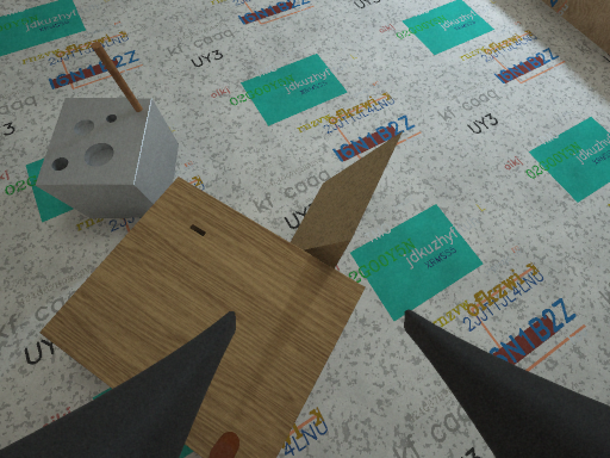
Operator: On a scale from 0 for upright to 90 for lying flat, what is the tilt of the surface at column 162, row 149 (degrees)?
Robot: 0 deg
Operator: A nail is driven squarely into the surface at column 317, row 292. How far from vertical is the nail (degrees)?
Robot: 0 deg
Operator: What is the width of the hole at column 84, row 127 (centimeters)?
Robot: 1.9 centimetres
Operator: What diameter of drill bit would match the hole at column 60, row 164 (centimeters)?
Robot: 1.5 centimetres
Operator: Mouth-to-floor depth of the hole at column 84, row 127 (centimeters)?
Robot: 0.5 centimetres
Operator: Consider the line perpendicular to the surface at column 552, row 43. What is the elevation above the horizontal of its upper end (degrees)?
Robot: 90 deg
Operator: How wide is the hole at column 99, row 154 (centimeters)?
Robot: 2.7 centimetres
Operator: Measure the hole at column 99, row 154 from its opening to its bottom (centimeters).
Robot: 1.0 centimetres
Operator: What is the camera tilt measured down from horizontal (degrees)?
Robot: 69 deg
